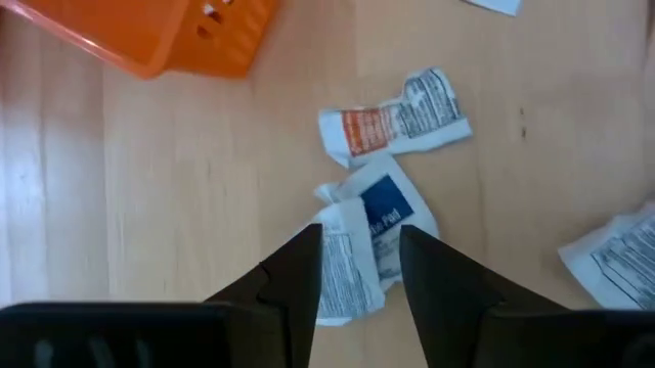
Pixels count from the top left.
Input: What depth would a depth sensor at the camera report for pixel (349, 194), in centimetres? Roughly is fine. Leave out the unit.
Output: 13
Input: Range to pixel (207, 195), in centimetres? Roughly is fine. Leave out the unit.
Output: 16
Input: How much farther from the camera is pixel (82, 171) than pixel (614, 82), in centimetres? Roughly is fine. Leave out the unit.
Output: 8
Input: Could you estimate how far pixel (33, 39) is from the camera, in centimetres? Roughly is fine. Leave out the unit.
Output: 20
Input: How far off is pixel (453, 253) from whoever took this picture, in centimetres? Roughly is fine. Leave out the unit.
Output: 9
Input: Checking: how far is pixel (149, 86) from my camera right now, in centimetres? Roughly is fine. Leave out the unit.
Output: 17
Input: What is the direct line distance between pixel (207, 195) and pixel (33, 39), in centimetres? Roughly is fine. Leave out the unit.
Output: 16
